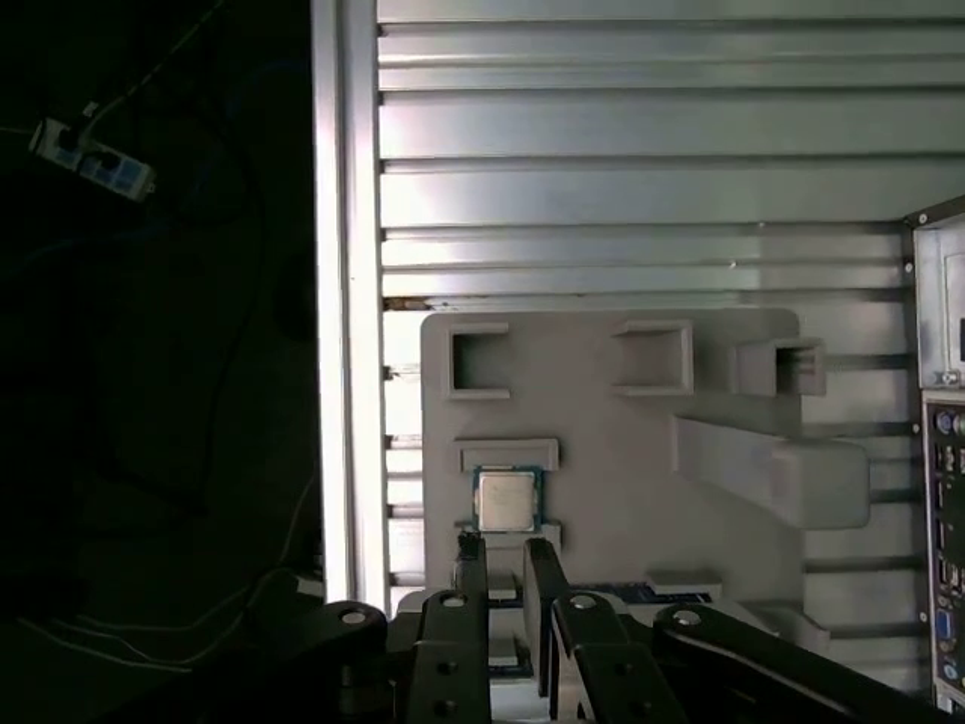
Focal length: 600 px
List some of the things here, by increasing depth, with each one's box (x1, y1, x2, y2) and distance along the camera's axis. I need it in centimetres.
CPU processor chip: [475, 469, 540, 532]; 32.6 cm
white power strip: [29, 118, 157, 202]; 116.2 cm

